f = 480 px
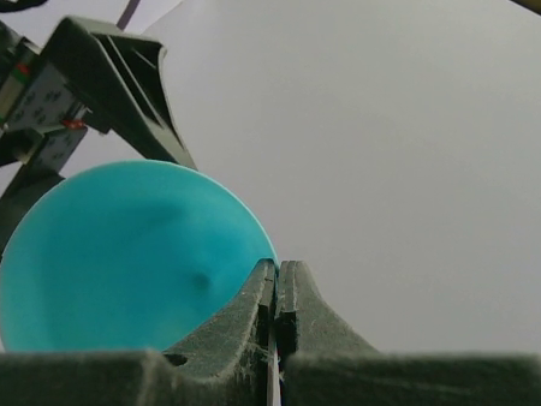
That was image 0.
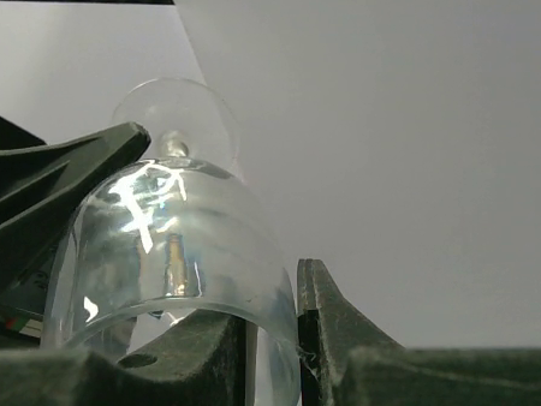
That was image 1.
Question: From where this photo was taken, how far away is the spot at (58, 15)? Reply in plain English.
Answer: The spot at (58, 15) has a depth from the camera of 0.757 metres.

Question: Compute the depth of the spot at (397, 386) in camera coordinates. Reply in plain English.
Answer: The distance between the lens and the spot at (397, 386) is 0.033 metres.

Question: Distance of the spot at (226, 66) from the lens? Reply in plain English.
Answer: From the viewpoint of this photo, the spot at (226, 66) is 0.832 metres away.

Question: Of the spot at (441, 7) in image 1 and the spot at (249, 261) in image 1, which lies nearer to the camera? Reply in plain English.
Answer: Of the two, the spot at (441, 7) in image 1 and the spot at (249, 261) in image 1, the one nearest the camera is the spot at (249, 261) in image 1.

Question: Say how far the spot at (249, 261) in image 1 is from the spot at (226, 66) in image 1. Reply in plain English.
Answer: Measured in 3D, the distance from the spot at (249, 261) in image 1 to the spot at (226, 66) in image 1 is 0.757 metres.

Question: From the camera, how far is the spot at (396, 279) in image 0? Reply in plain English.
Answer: The spot at (396, 279) in image 0 sits 0.636 metres from the camera.

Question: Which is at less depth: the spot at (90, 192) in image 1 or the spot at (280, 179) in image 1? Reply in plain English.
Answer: Comparing the spot at (90, 192) in image 1 with the spot at (280, 179) in image 1, the nearer to the camera is the spot at (90, 192) in image 1.

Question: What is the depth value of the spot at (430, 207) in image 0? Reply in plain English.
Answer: The spot at (430, 207) in image 0 appears at a camera distance of 0.669 metres.

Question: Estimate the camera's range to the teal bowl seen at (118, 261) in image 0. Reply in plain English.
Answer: The range from the camera to the teal bowl seen at (118, 261) in image 0 is 0.162 metres.

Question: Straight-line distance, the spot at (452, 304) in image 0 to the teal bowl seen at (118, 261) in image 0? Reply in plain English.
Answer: The spot at (452, 304) in image 0 and the teal bowl seen at (118, 261) in image 0 are 0.551 metres apart.

